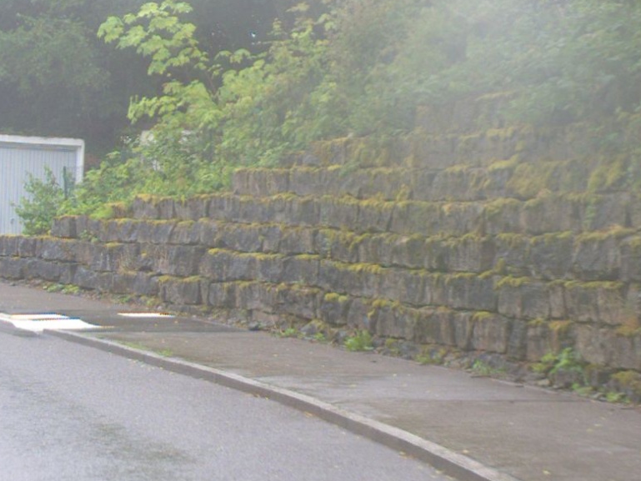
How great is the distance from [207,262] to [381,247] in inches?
295

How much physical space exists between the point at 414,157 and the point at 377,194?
41.5 inches

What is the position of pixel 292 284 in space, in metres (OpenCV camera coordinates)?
(-0.34, 0.54, 34.76)

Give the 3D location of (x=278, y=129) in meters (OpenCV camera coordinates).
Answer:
(-0.57, -1.49, 38.86)

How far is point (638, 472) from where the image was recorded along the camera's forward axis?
54.4ft

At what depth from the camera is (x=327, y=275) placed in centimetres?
3336

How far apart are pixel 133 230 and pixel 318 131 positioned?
669 centimetres

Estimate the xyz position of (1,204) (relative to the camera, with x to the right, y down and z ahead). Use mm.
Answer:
(-6538, -726, 58339)

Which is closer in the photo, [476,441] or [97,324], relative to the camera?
[476,441]

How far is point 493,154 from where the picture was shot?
28851 mm

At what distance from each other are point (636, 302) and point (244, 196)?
600 inches

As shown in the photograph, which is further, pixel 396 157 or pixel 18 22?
pixel 18 22

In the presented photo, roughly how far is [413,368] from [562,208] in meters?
2.47

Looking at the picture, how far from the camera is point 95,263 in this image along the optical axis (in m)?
44.9

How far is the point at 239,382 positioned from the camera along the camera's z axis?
2570 cm

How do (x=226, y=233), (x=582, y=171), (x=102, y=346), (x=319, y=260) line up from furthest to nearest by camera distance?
(x=226, y=233), (x=319, y=260), (x=102, y=346), (x=582, y=171)

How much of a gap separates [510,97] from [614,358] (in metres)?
6.08

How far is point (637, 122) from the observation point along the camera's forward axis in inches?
994

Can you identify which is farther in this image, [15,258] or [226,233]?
[15,258]

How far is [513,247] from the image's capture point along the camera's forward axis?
27.1 metres

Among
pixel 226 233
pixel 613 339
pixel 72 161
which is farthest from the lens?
pixel 72 161

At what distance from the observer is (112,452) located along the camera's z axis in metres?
18.6

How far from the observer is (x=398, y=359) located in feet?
92.6
